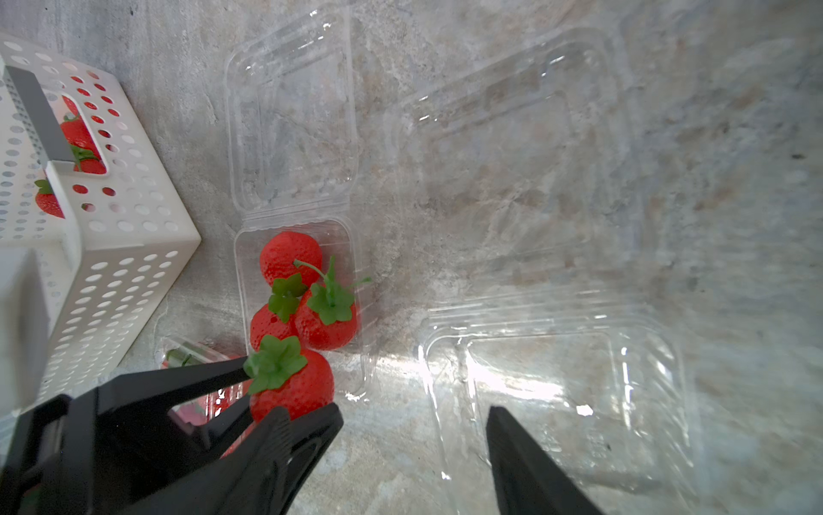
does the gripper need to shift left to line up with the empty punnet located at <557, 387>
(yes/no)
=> no
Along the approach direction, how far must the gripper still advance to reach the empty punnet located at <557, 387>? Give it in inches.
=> 1.8 inches
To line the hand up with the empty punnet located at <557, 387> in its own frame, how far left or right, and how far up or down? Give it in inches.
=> 3.3 inches right, then 1.4 inches down
